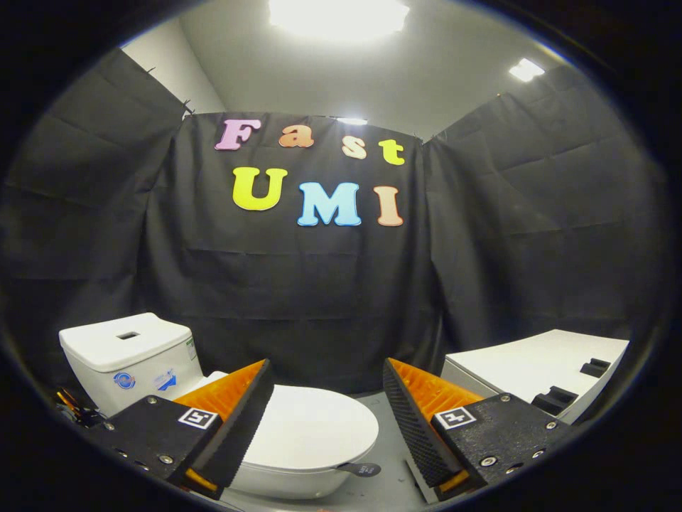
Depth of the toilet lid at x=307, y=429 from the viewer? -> roughly 31.6 cm
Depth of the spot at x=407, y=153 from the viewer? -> roughly 153.2 cm
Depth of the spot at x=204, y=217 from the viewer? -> roughly 104.8 cm
